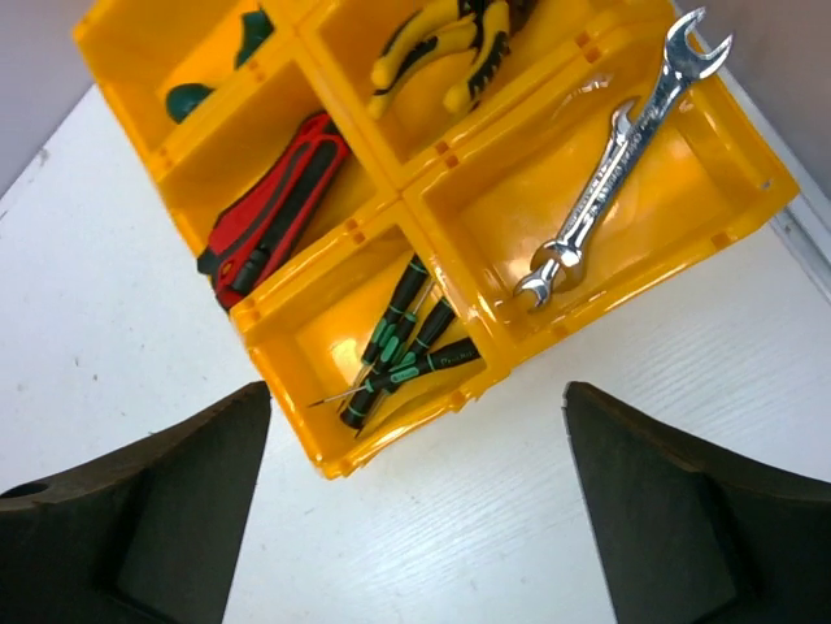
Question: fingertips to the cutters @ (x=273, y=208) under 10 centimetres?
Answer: no

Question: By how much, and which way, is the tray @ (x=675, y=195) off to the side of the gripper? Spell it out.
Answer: sixteen centimetres to the right

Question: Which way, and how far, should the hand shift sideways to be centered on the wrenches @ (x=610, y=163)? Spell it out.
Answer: twelve centimetres to the right

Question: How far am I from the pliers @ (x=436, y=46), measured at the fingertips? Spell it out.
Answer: twenty-three centimetres

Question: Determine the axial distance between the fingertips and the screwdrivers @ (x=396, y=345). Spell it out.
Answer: fifteen centimetres

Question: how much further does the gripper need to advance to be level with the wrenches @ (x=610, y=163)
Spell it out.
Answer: twenty centimetres

